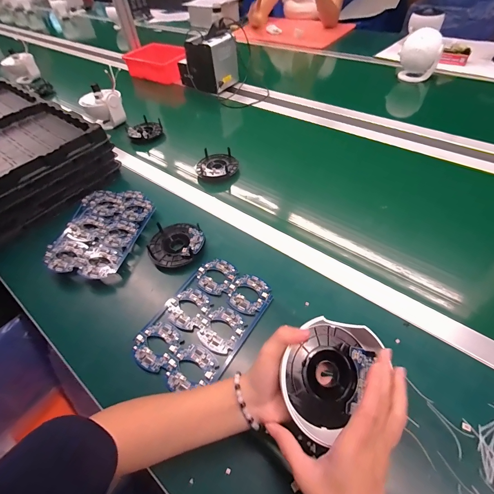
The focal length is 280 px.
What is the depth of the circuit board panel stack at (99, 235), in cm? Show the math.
Opposite edges: (139, 191), (84, 277)
Real span ≈ 19.8 cm
Span in the image = sqrt((139 - 84)^2 + (277 - 191)^2) = 102 px
Depth = focal length * real span / span in the image = 280 * 19.8 / 102 = 54.4 cm
